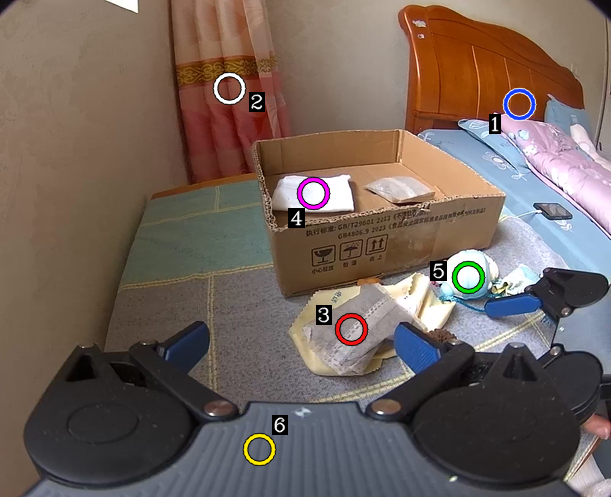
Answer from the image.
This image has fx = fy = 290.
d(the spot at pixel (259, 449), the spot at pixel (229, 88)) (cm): 85.4
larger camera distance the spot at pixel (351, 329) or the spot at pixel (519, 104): spot at pixel (519, 104)
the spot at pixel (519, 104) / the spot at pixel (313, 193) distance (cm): 159.2
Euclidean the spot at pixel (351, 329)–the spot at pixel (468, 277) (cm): 12.3
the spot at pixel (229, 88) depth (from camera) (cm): 69.4
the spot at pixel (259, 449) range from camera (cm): 4.5
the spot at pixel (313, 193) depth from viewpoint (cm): 36.4
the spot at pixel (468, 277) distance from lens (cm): 22.7
